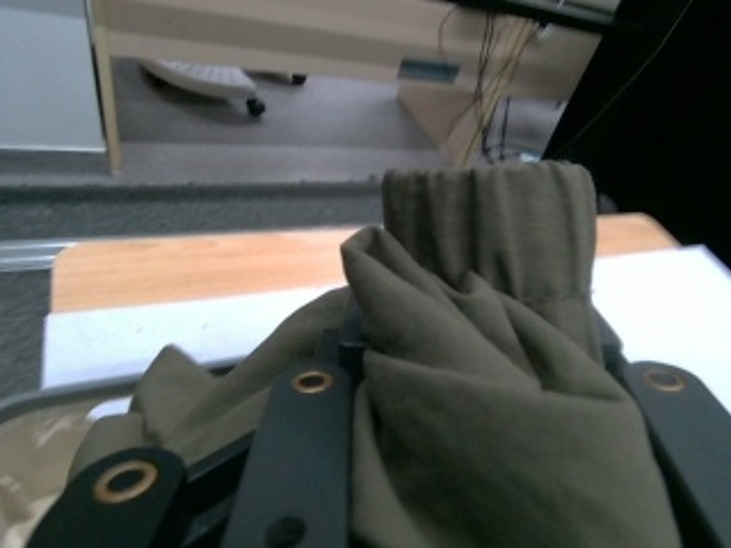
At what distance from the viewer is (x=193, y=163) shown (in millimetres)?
1549

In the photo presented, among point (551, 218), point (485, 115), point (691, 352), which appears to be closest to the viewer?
point (551, 218)

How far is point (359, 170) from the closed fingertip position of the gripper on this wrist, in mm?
1672

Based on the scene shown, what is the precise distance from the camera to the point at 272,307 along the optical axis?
43.3cm

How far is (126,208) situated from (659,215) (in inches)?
61.96

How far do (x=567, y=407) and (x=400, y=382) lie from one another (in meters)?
0.02

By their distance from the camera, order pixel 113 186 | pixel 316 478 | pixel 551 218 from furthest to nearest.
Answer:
pixel 113 186 > pixel 551 218 > pixel 316 478

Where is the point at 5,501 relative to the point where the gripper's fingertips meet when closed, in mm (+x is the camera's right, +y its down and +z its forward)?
(-196, 105, 146)

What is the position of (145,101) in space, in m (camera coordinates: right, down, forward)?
(-0.734, -0.578, 1.717)

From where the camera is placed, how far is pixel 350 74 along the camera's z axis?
148.8cm

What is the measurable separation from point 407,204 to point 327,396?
0.146 feet

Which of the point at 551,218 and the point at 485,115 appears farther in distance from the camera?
the point at 485,115

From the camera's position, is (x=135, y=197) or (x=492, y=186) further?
(x=135, y=197)

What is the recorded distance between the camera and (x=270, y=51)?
4.475 feet

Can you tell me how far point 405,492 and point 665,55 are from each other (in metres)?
1.64

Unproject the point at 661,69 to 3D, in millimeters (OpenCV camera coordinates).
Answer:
(846, -586, 1347)

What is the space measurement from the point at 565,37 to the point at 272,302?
63.37 inches

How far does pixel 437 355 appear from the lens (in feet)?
0.26

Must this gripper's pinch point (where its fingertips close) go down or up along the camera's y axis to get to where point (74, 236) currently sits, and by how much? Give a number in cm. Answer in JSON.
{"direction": "up", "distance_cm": 9.9}

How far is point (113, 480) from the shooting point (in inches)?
2.52

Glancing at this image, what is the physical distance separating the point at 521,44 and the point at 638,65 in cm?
37.4

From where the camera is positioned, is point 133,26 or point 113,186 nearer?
point 133,26

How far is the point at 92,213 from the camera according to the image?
131.6 centimetres

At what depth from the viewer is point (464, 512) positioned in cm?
6.4

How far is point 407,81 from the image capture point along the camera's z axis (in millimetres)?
1567

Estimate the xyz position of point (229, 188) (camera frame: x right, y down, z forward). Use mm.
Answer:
(-400, -254, 1509)

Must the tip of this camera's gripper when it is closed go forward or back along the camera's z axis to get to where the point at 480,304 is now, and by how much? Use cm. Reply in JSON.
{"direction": "back", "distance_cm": 2.5}
